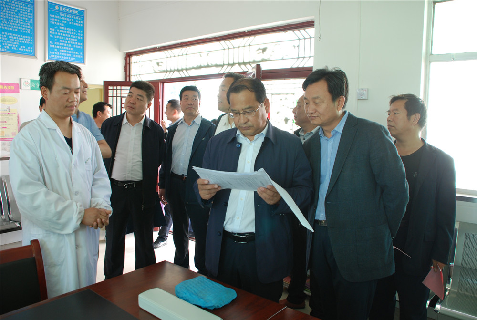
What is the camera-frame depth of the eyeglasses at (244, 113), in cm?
156.0
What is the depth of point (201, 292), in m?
1.30
